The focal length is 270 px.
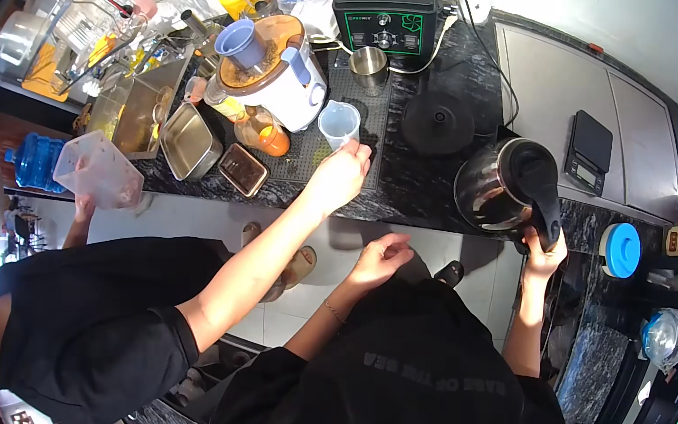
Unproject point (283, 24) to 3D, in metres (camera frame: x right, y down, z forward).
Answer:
(-0.109, -0.346, 0.408)

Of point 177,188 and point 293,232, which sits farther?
point 177,188

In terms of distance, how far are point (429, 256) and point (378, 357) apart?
1.17 meters

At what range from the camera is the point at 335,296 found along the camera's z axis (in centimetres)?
38.5

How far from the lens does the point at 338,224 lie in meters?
1.47

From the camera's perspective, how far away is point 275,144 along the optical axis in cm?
57.2

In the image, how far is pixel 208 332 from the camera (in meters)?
0.31

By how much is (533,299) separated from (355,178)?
34.1cm

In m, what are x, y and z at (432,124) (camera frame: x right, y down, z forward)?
(0.192, -0.186, 0.526)

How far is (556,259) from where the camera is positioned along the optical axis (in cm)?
31.4

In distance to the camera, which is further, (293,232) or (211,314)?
(293,232)

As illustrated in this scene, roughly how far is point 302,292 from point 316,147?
1.04 m

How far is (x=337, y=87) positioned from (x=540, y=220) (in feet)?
1.66

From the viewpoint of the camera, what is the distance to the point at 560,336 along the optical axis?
704 mm

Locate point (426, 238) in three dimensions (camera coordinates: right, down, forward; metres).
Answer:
(0.440, 0.131, 1.315)

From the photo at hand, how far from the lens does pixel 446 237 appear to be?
1298 millimetres

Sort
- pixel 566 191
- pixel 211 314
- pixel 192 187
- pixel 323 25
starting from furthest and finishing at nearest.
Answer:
pixel 192 187, pixel 323 25, pixel 566 191, pixel 211 314

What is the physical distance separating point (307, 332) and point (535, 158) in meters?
0.41

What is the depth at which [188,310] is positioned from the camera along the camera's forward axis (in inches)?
12.22

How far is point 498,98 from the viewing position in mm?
518

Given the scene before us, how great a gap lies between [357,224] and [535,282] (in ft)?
3.75

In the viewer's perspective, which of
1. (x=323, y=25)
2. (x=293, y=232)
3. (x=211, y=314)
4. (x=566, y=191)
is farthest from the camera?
(x=323, y=25)
